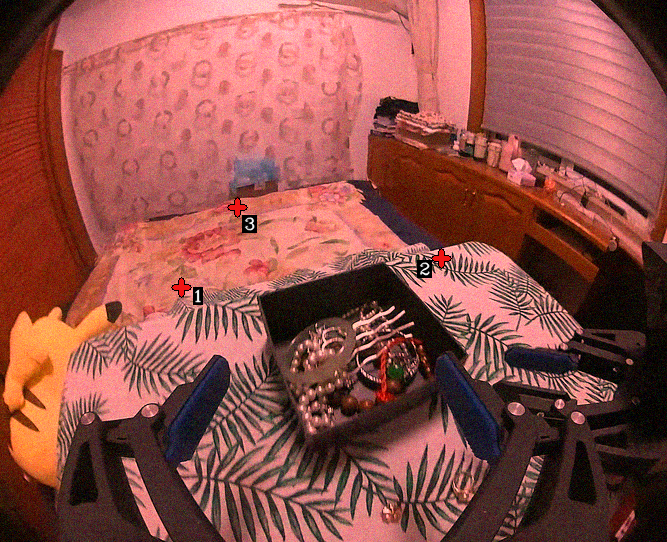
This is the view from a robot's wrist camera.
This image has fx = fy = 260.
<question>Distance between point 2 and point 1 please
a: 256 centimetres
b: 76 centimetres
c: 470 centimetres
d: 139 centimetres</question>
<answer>b</answer>
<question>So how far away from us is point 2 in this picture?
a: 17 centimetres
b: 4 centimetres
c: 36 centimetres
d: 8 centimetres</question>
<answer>c</answer>
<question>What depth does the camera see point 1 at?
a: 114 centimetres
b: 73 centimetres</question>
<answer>b</answer>
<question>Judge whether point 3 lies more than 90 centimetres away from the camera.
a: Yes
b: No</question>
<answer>a</answer>
